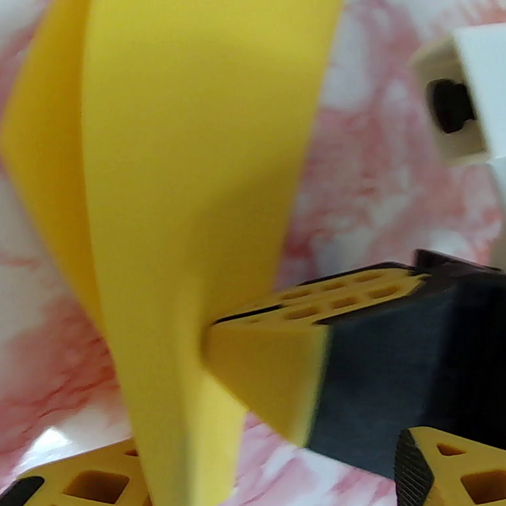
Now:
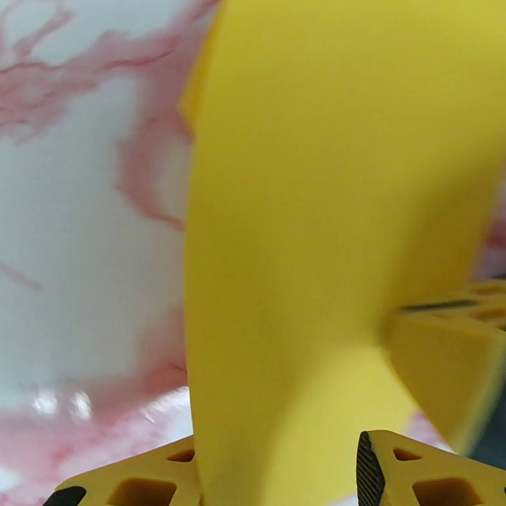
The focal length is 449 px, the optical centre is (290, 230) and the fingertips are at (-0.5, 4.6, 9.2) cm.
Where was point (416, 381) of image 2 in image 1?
[242, 388]
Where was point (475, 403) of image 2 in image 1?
[304, 399]
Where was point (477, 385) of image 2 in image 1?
[301, 382]
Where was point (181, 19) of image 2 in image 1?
[3, 52]
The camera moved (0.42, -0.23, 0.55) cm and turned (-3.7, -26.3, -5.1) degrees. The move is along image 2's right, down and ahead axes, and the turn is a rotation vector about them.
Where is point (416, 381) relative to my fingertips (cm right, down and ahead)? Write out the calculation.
In image 1: (242, 388)
Lens distortion: too large to triangulate
Estimated depth ≈ 10.9 cm
Right of the camera ≈ 3.3 cm
Down from the camera ≈ 4.0 cm
Offset = (right, down, depth) - fingertips = (3.3, 4.0, 10.9) - (-0.5, 4.6, 9.2) = (3.8, -0.6, 1.7) cm
Is that point where the fingertips would close? no
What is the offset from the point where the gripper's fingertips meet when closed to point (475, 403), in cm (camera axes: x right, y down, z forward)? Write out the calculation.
In image 1: (304, 399)
Lens distortion: too large to triangulate
Estimated depth ≈ 9.1 cm
Right of the camera ≈ 4.3 cm
Down from the camera ≈ 4.0 cm
Offset = (right, down, depth) - fingertips = (4.3, 4.0, 9.1) - (-0.5, 4.6, 9.2) = (4.8, -0.6, -0.1) cm
Is that point where the fingertips would close? maybe
